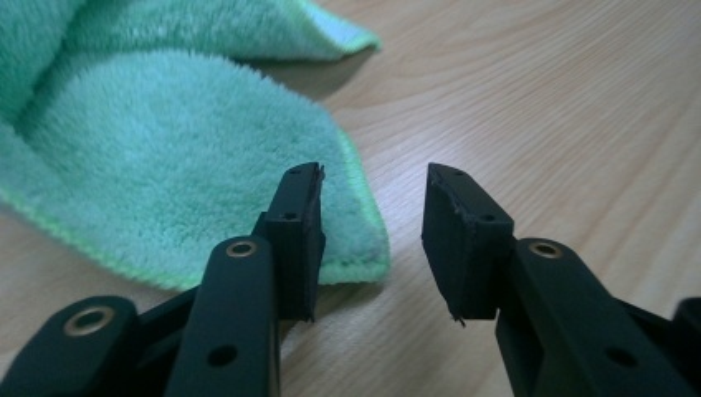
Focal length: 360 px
Checking: how far is the point at x=483, y=369 from my camera right now?
11.1 centimeters
If I'm looking through this camera, how far away is the point at x=465, y=230?
7.6 centimeters
Based on this photo, what's the distance between the point at x=483, y=369 and the point at x=369, y=369?
3.6 centimeters
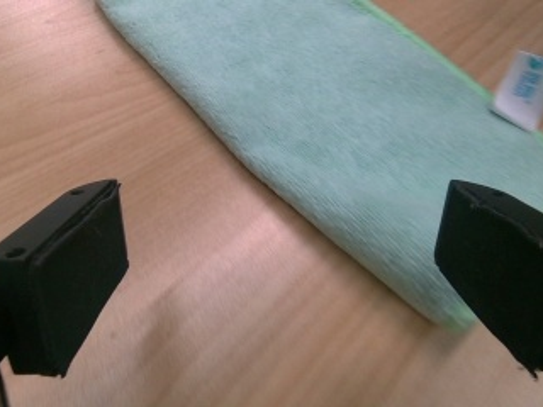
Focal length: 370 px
Checking: how far is the point at x=14, y=72 from my camera right now?
17.5 centimeters
If I'm looking through this camera, how far away is the point at x=104, y=83?
17.7 centimeters
Based on this photo, what's the distance between the point at x=306, y=229 and the point at x=263, y=216?
1.8 centimeters
